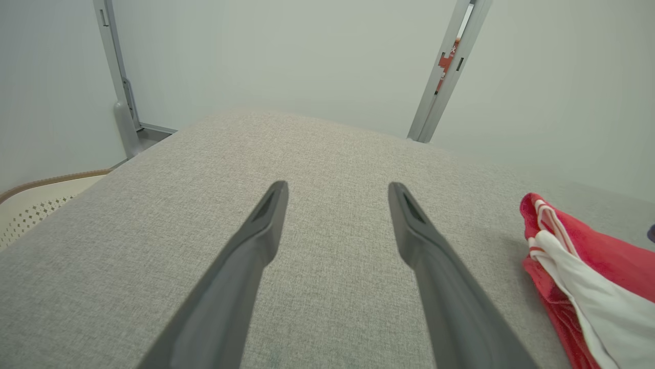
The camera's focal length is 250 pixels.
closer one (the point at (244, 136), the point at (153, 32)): The point at (244, 136)
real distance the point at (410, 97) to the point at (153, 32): 80.3 centimetres
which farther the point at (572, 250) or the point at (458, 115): The point at (458, 115)
